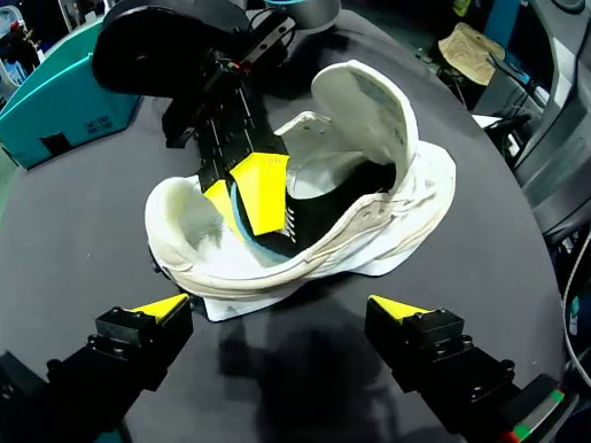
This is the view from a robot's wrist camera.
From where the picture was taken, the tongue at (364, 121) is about 12.6 centimetres away.
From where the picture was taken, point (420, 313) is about 7.7 centimetres away.
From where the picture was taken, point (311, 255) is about 12.3 centimetres away.
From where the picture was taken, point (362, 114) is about 12.1 centimetres away.
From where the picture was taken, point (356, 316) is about 19.6 centimetres away.
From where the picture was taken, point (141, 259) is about 20.8 centimetres away.
